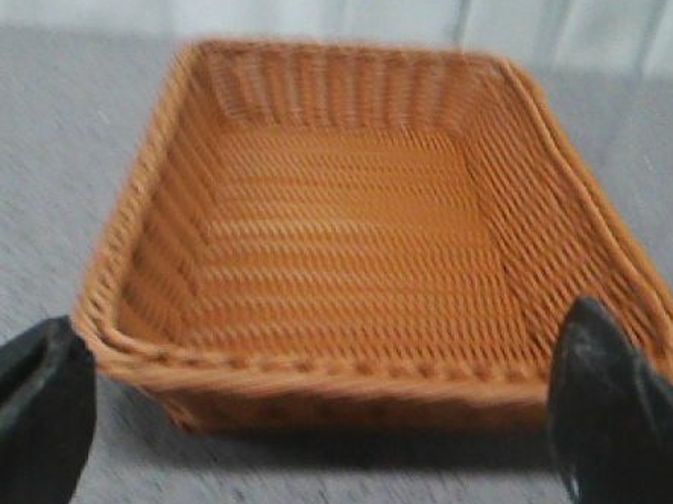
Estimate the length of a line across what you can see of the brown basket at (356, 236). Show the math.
Actual size ≈ 24.0 cm
Opposite edges: (104, 235), (628, 235)
Size in pixels = 628 - 104 = 524 px
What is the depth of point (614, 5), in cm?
70.9
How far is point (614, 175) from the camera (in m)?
0.550
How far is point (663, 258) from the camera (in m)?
0.460
